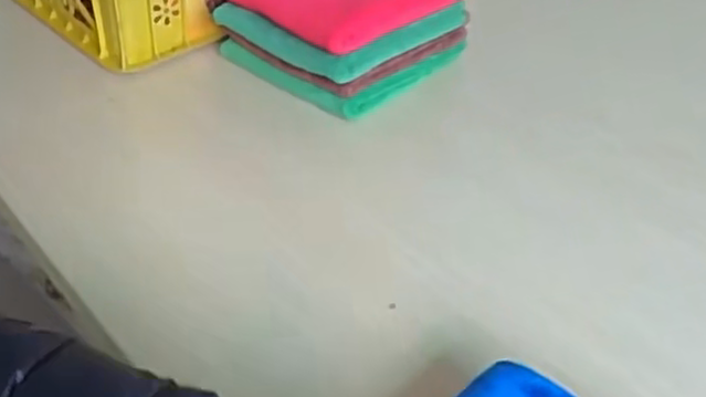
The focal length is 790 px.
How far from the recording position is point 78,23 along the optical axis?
0.77 metres

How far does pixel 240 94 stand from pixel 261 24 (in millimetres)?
73

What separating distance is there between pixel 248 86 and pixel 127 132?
12.5cm

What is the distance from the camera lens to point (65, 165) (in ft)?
2.07

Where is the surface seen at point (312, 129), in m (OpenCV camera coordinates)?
(-0.037, -0.061, 0.689)

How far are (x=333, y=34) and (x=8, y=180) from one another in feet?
0.94

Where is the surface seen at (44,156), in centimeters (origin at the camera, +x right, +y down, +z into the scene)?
(-25.9, -3.4, 63.7)

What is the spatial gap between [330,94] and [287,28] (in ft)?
0.22

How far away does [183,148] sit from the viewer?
2.176ft

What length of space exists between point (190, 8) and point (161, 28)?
0.113ft

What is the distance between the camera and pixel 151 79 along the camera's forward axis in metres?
0.74

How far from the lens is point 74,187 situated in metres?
0.61

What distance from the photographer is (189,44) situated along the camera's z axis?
0.78 m

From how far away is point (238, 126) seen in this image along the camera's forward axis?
2.260ft

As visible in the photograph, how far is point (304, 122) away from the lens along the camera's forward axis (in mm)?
694

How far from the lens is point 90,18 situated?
77.1 centimetres

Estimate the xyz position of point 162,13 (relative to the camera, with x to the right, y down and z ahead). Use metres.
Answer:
(-0.184, -0.179, 0.737)

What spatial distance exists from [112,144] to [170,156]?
56 millimetres
